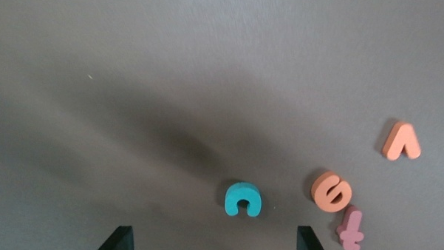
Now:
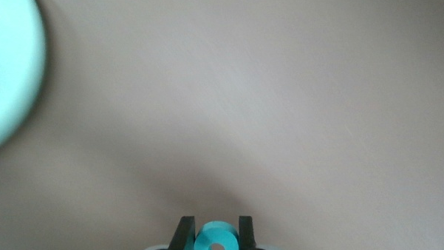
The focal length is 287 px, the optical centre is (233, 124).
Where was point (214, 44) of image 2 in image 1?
out of view
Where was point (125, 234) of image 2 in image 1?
[19, 2]
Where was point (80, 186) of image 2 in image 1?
out of view
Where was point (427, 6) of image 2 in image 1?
out of view
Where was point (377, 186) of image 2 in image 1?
out of view
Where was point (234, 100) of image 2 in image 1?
out of view
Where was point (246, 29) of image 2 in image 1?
out of view
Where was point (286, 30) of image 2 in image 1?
out of view
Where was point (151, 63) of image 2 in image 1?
out of view
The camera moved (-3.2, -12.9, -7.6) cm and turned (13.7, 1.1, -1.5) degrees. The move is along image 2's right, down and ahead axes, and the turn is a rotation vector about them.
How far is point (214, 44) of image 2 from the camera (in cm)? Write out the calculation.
Match in image 1: out of view, so can't triangulate
Estimated depth: about 25.5 cm
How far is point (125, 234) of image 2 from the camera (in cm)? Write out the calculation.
Match in image 1: (19, 2)
Lens distortion: small
Corrected for the turn = (19, 2) rotated by (-13.7, -1.1, 1.5) degrees = (28, 71)
Disparity in y = 71 - 234 = -163 px
Pixels from centre = 71 - 124 = -53 px
Depth = (focal length * move down - pixels from centre * move ahead) / disparity = (287 * (-12.9) - (-53) * (-7.6)) / (-163) = (-3702.3 - 402.8) / (-163) = -4105.1 / (-163) = 25.2 cm
